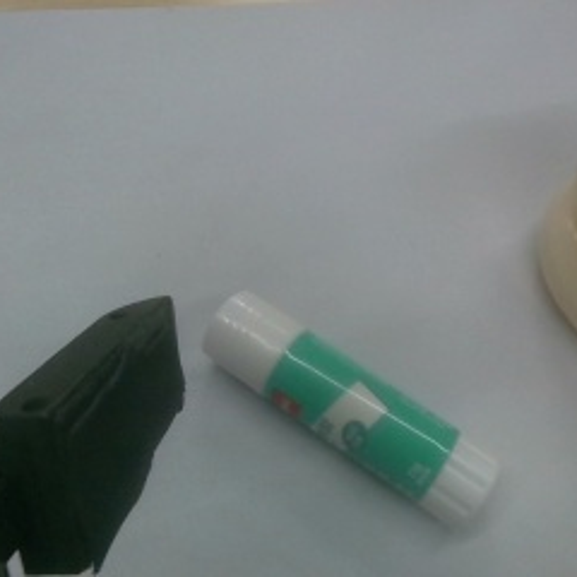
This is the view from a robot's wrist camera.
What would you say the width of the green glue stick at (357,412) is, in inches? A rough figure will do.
1 in
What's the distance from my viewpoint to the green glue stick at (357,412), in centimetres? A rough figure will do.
15 cm
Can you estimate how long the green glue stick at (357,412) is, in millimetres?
98 mm
